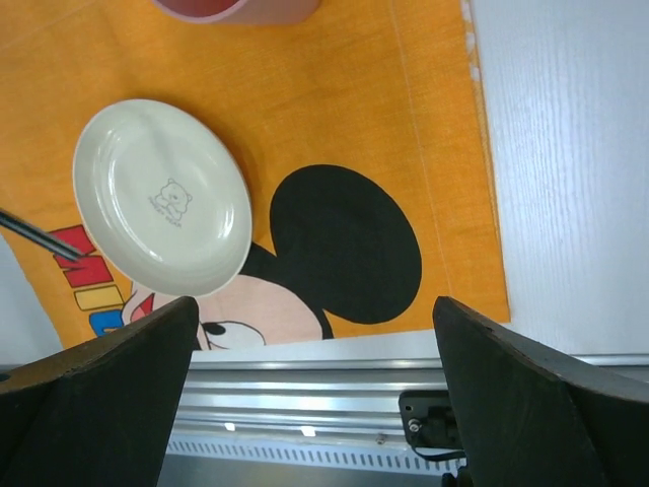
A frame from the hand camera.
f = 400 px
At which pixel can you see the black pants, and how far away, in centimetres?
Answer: I'd need a view that shows the black pants, and this one doesn't.
Farther one, the plate or point (x=15, y=302)?
Answer: Point (x=15, y=302)
